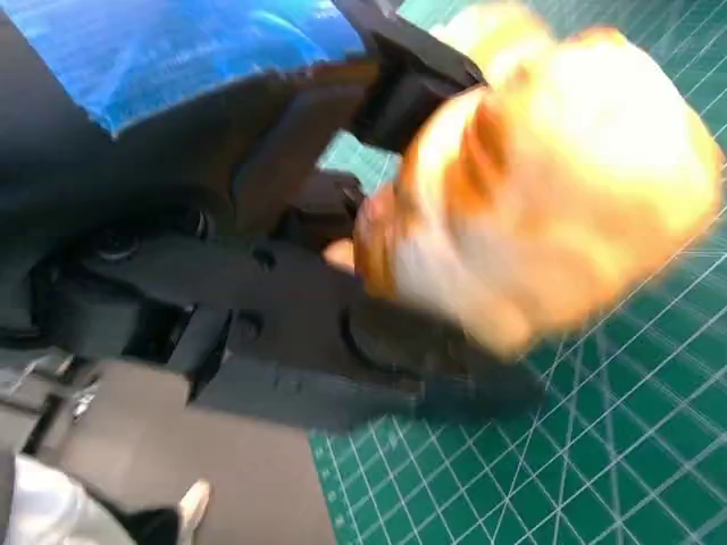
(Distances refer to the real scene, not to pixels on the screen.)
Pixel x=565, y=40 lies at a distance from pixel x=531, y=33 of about 5.0 cm.
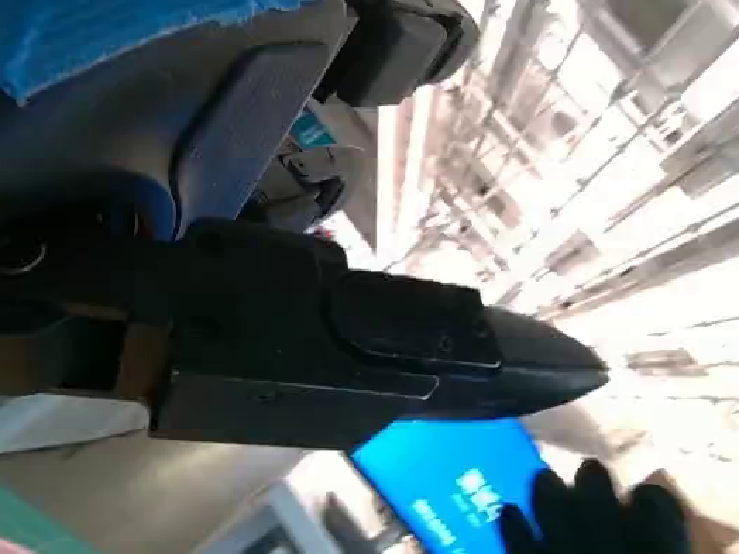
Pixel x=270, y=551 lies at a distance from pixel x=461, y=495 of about 41.6 cm.
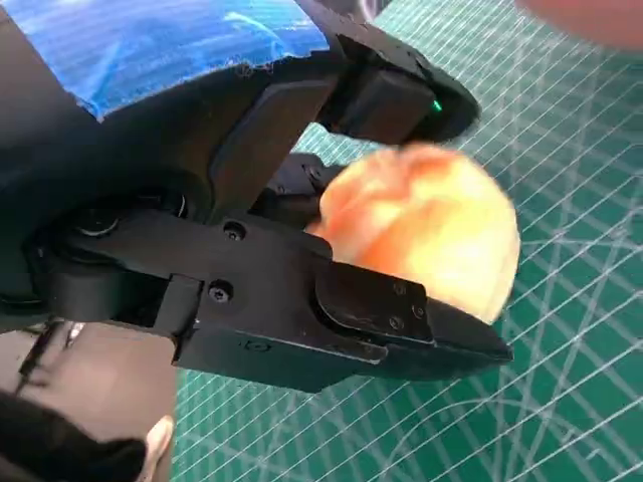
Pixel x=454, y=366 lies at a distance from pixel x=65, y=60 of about 9.0 cm.
